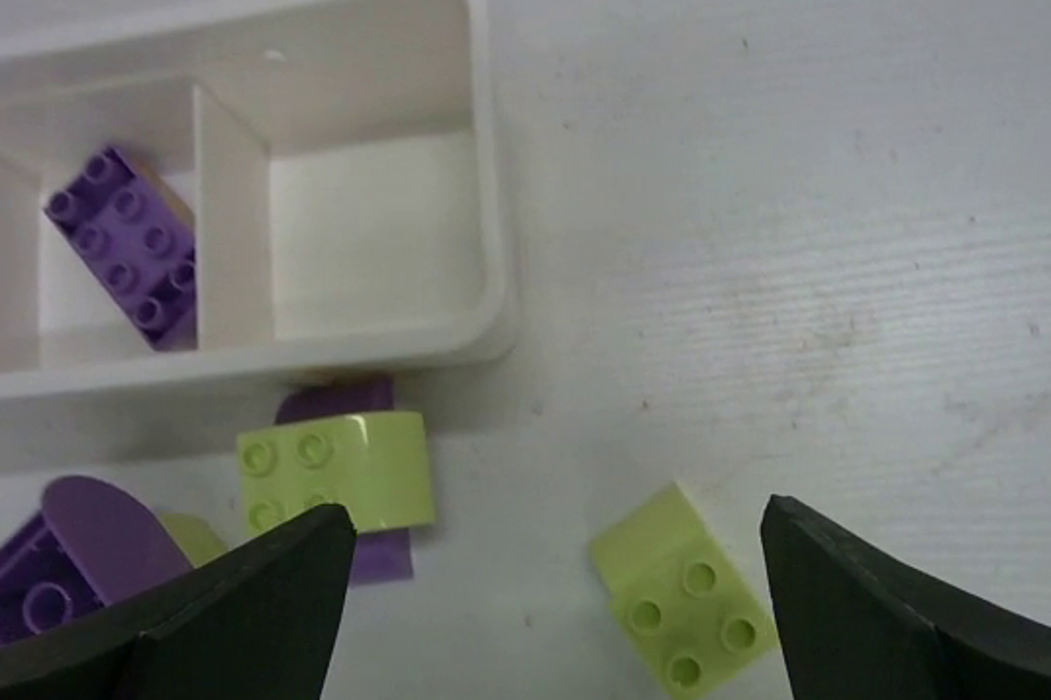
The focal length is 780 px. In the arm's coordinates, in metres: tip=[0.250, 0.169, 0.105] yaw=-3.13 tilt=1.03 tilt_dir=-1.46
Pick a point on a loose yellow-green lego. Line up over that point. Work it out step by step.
Loose yellow-green lego: pixel (687, 595)
Where the gripper would land: (610, 522)
Gap right in the image ≈ 0.023 m
Gap up in the image ≈ -0.018 m
Image right, in the arm's axes = (cos(yaw), sin(yaw)) = (cos(-3.13), sin(-3.13)) = (-1.000, -0.012)
Image up, in the arm's axes = (-sin(yaw), cos(yaw)) = (0.012, -1.000)
Move = gap right × image right + gap up × image up = 0.023 × (-1.000, -0.012) + (-0.018) × (0.012, -1.000) = (-0.023, 0.018) m
Goal = tip + move = (0.250, 0.169) + (-0.023, 0.018) = (0.227, 0.187) m
Distance to move = √((-0.023)² + 0.018²) = 0.029 m
Lined up before moving (within 0.02 m)? 0.029 ≥ 0.02, so no
